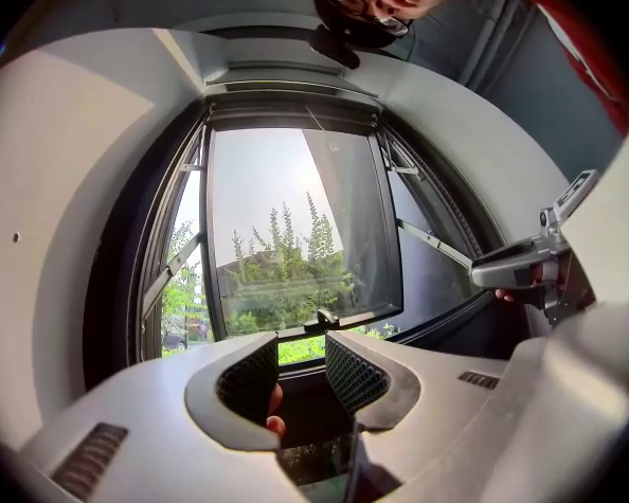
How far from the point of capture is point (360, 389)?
6.6 cm

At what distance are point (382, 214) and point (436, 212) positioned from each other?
0.22 metres

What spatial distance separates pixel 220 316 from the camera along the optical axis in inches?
17.31

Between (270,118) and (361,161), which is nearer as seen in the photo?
(270,118)

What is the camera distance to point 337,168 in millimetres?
574

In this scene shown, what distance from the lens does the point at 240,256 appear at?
474mm

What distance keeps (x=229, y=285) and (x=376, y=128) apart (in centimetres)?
84.1

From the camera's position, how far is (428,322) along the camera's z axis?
0.660 feet

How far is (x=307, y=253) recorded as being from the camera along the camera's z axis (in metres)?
0.53

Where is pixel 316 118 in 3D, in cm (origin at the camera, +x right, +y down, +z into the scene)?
(1.1, -51.7, 51.5)

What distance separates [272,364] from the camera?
0.08 meters

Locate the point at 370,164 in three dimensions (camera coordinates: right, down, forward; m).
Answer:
(0.239, -0.369, 0.617)

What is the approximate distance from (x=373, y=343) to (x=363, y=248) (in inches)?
21.35

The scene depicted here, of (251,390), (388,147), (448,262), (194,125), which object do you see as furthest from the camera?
(388,147)

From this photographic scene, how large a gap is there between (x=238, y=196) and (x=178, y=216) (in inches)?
8.07

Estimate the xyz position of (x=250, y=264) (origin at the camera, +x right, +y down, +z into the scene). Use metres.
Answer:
(-0.203, 0.040, 0.483)

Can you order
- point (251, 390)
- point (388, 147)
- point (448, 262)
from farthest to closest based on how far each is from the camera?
point (388, 147), point (448, 262), point (251, 390)

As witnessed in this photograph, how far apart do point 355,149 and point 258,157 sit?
0.39 metres

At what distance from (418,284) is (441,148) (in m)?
0.48

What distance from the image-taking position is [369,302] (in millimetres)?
592

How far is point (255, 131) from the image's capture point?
1.621ft

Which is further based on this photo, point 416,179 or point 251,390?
point 416,179

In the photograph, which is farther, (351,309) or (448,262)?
(351,309)
